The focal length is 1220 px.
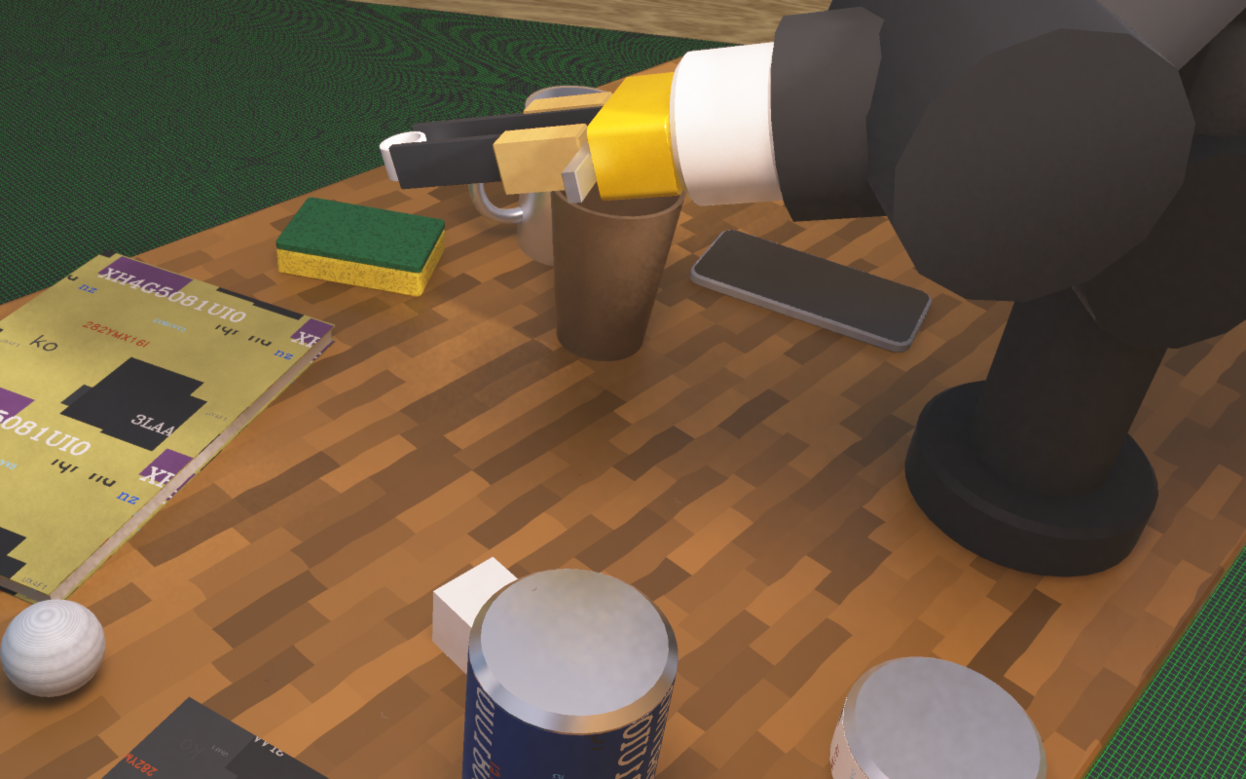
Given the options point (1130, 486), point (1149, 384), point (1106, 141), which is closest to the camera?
point (1106, 141)

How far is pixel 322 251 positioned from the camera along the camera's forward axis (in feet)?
2.509

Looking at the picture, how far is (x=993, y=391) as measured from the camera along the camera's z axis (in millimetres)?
636

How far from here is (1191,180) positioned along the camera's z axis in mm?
505

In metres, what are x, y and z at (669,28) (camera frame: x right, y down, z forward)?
(0.125, -0.978, 3.320)

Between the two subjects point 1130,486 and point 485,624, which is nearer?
point 485,624

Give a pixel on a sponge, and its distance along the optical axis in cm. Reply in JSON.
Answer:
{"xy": [361, 246], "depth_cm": 77.1}

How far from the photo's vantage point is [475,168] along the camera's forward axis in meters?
0.497

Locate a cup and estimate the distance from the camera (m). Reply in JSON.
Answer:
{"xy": [608, 270], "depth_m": 0.696}

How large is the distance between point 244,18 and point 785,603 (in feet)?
9.545

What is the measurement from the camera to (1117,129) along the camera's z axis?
0.390 meters

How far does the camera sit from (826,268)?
84.5cm

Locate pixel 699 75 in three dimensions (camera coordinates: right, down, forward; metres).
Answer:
(0.028, -0.115, 0.448)

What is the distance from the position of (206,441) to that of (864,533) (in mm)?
347

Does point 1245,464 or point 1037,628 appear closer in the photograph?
point 1037,628

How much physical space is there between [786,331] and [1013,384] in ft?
0.653

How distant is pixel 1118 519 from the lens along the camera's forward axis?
24.70 inches

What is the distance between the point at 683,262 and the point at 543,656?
1.531 ft

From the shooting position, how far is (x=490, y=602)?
0.440 meters
